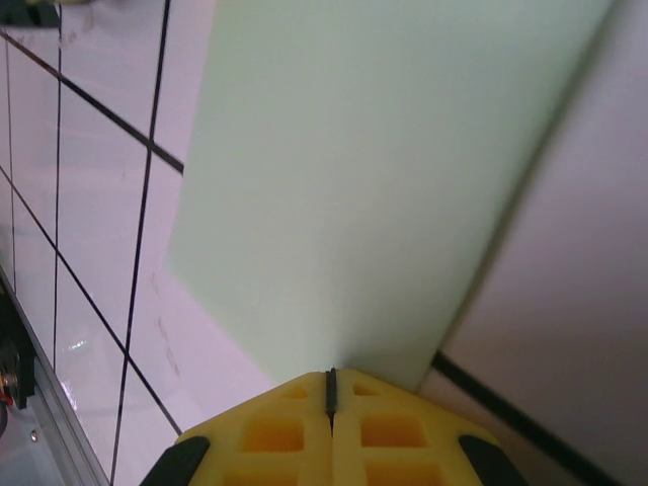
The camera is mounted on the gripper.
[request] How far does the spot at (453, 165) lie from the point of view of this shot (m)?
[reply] ~0.072 metres.
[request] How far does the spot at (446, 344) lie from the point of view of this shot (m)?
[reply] ~0.077 metres.
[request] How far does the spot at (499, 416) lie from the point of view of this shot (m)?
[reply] ~0.072 metres.
